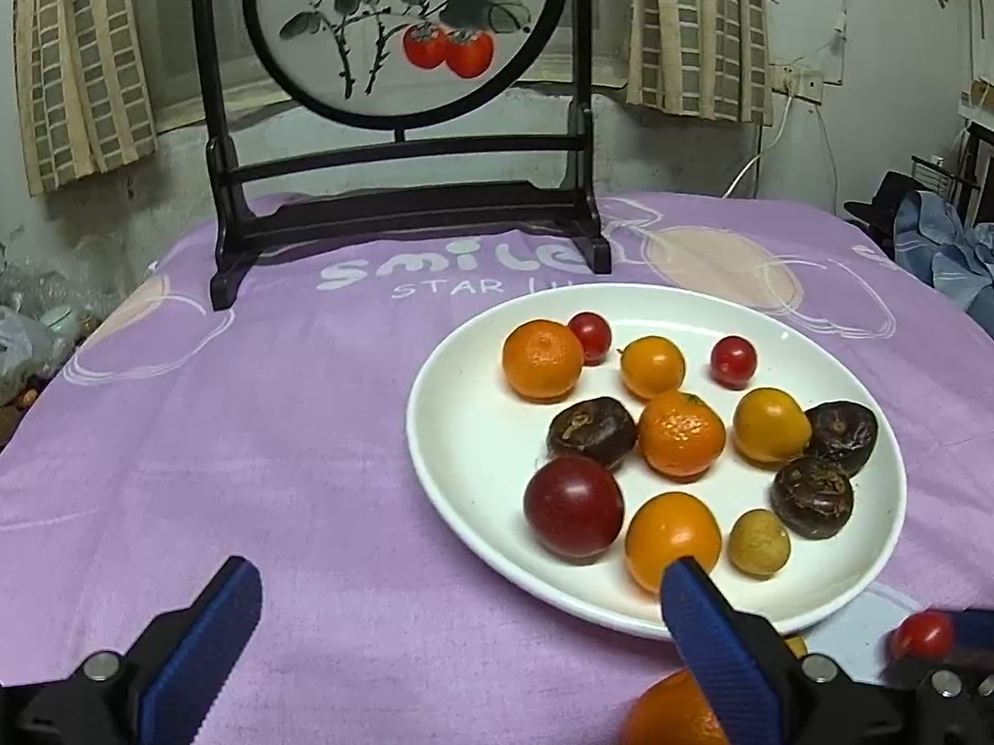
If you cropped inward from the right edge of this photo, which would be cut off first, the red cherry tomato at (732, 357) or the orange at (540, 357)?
the red cherry tomato

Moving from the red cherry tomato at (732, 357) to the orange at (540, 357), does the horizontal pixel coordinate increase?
no

